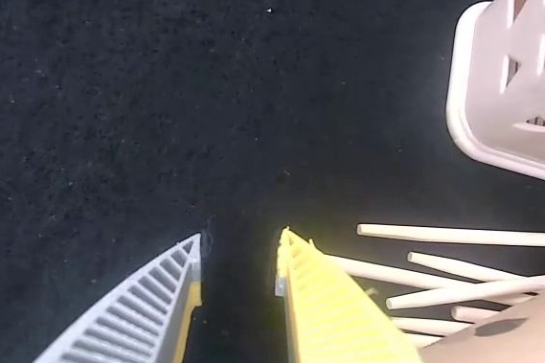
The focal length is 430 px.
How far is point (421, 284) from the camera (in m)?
0.16
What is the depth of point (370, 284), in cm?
15.9
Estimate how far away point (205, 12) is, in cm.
16.4
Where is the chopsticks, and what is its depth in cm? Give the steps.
Pixel: (454, 268)
Opposite edges: (408, 255), (503, 279)
Size in the image = √((503 − 408)² + (279 − 255)²) = 98 px
Actual size ≈ 3.9 cm
Distance = focal length × actual size / size in the image = 430 × 3.9 / 98 = 17.1 cm
